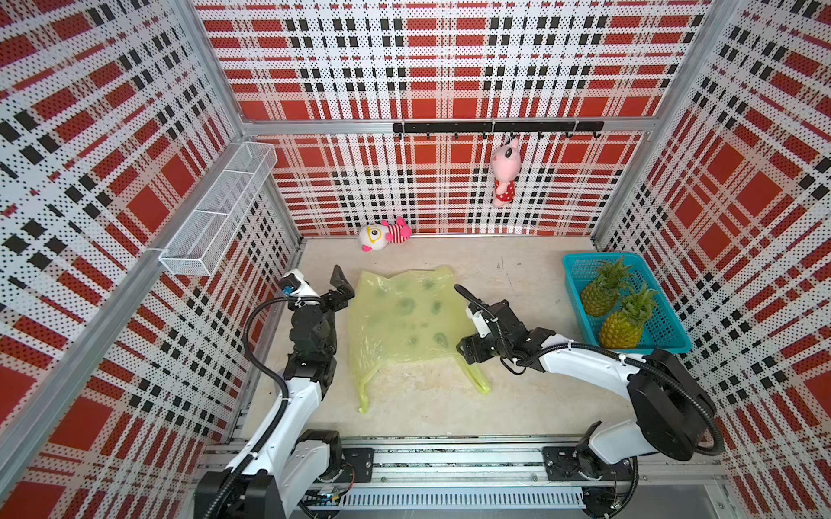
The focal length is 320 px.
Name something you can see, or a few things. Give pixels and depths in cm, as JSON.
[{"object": "white wire mesh shelf", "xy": [197, 246], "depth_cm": 70.2}, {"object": "pink hanging plush toy", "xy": [504, 161], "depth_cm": 92.3}, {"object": "black hook rail", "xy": [455, 129], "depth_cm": 89.9}, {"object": "white pink plush bird", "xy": [372, 237], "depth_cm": 114.2}]
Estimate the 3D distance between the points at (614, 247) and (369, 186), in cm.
92.6
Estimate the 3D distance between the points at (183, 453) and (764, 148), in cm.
140.1
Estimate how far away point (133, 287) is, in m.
0.569
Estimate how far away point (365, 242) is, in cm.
115.6
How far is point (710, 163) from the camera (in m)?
0.773
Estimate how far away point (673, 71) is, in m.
0.823
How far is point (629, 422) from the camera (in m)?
0.542
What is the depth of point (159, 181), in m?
0.659
